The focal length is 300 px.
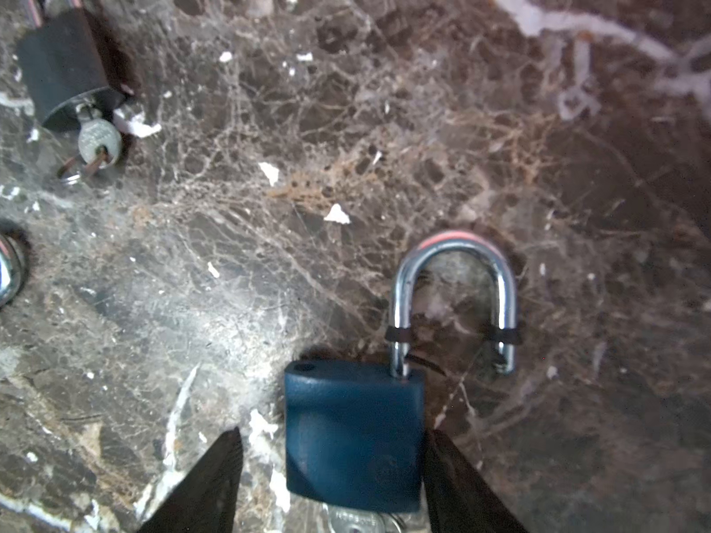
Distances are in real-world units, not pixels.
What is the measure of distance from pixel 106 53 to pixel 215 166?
0.178ft

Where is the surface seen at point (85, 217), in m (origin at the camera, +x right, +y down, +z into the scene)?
(-0.110, -0.019, 0.112)

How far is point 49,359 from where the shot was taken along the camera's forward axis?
0.12 m

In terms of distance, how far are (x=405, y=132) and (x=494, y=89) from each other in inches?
1.10

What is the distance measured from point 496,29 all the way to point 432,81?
0.02 metres

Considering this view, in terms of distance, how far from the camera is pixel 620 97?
0.09 m

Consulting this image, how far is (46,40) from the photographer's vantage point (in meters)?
0.10

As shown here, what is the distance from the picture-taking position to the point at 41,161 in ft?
0.37

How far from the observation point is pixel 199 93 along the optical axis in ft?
0.34

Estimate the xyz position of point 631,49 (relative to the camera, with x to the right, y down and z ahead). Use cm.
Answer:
(7.6, -5.7, 9.3)

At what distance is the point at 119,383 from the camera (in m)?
0.12

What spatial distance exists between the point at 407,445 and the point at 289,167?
0.09 meters

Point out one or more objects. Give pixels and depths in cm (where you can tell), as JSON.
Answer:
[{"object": "blue padlock", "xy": [351, 415], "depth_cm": 8.9}, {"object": "key", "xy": [351, 522]}, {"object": "marble table", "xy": [367, 138], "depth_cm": 10.1}]

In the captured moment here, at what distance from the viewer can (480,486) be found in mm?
69

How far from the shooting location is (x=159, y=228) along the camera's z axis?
109 mm
